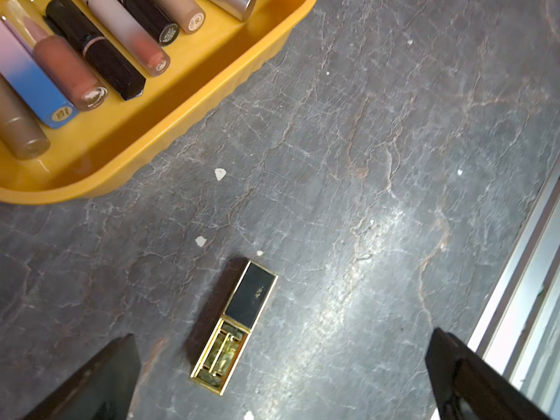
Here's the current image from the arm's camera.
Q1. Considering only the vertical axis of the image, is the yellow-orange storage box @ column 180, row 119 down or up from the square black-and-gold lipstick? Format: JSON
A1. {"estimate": "up"}

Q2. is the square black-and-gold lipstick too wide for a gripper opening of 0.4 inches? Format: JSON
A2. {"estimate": true}

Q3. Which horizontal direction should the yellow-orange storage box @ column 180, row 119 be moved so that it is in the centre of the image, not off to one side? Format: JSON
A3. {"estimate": "right"}

